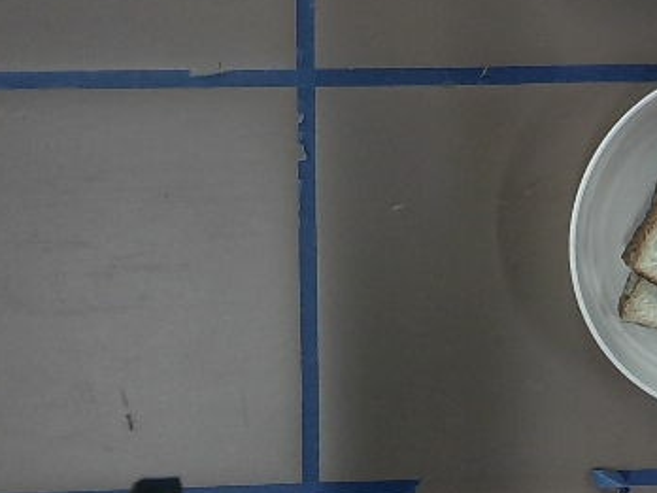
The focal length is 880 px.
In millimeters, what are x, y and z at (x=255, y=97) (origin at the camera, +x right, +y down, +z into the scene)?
(-40, -83, 484)

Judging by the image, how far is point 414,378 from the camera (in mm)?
507

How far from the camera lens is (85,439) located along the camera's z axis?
51.0 centimetres

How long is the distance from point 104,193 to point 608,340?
29.0 centimetres

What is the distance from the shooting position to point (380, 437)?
512 mm

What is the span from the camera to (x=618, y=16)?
47.9cm

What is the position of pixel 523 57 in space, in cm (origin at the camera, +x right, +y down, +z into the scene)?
(11.0, -10.6, 48.2)

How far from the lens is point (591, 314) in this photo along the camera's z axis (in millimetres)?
476

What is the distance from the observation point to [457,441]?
0.512 m

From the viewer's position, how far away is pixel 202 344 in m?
0.503

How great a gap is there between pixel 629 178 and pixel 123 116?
0.937 ft

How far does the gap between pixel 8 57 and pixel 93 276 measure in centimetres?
12.8

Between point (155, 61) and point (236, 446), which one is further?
point (236, 446)

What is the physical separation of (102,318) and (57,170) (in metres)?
0.086

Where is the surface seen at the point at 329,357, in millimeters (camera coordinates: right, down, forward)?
(1, 63, 505)

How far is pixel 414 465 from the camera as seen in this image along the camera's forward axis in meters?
0.514

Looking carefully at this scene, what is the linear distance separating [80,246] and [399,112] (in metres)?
0.192

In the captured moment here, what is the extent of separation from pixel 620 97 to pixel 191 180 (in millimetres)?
246

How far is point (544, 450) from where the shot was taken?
51.4 centimetres
